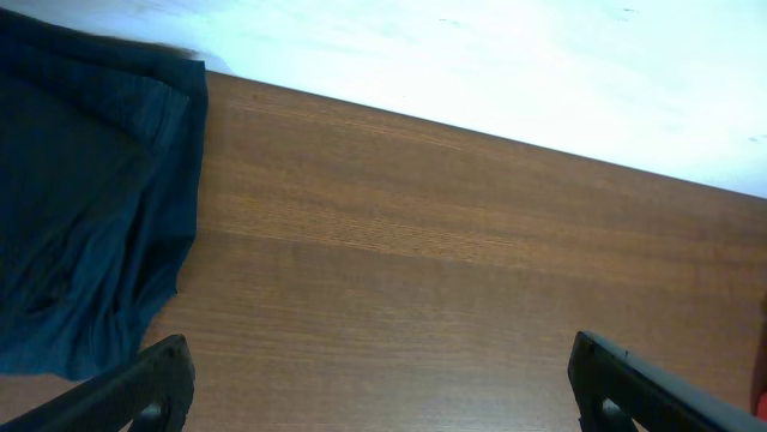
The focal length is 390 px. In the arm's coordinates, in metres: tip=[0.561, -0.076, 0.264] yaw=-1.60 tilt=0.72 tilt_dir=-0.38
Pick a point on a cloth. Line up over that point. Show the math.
Cloth: at (104, 97)
Going straight down, the gripper lands at: (295, 315)
Error right in the image ≈ -0.155 m
Error up in the image ≈ 0.162 m
Image right, in the arm's axes = (cos(yaw), sin(yaw)) = (cos(-1.60), sin(-1.60)) = (-0.029, -1.000)
Image up, in the arm's axes = (-sin(yaw), cos(yaw)) = (1.000, -0.029)
Move = error right × image right + error up × image up = -0.155 × (-0.029, -1.000) + 0.162 × (1.000, -0.029) = (0.166, 0.150) m
Target = tip + move = (0.561, -0.076) + (0.166, 0.150) = (0.727, 0.074) m
Length of the move = √(0.166² + 0.150²) = 0.224 m
Lined up to begin with (within 0.02 m)? 0.224 ≥ 0.02, so no
